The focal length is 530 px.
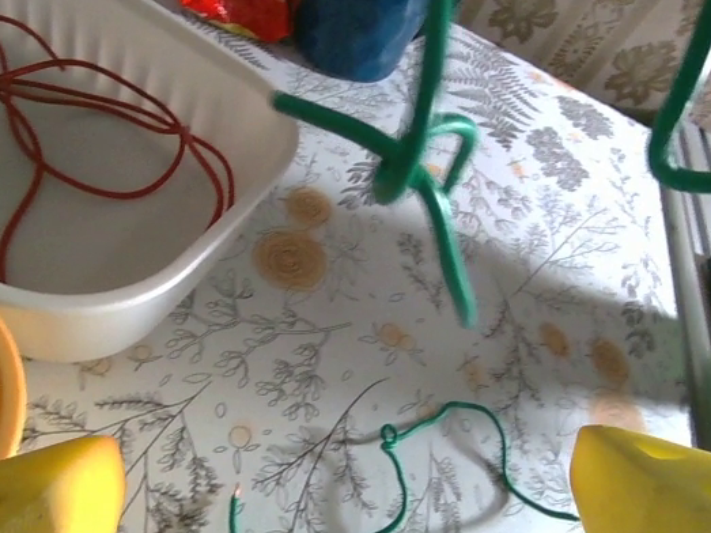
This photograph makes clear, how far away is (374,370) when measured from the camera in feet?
0.85

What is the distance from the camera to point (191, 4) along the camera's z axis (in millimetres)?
346

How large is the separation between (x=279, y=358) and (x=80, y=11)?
0.20 meters

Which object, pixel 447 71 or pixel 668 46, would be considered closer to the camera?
pixel 447 71

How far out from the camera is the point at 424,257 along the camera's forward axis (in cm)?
31.5

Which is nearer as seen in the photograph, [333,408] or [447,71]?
[333,408]

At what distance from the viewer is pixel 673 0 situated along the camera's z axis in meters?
0.49

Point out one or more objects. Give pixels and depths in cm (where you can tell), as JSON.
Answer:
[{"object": "green cable", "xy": [418, 163]}, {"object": "blue cup", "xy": [366, 12], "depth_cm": 34.0}, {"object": "green strand", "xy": [390, 439]}]

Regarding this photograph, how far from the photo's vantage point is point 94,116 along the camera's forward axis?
0.28m

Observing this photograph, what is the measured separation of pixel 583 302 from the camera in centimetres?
34.4

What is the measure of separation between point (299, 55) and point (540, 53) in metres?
0.30

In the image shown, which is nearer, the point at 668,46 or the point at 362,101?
the point at 362,101

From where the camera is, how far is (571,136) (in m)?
0.46

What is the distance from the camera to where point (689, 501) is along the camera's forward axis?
0.219ft

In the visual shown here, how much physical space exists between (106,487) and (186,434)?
129 mm

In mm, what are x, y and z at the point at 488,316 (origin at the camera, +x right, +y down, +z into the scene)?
(76, 29, 307)

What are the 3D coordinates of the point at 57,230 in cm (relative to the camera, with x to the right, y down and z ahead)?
(-13.5, -1.6, 23.4)

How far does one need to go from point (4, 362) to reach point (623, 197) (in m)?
0.44
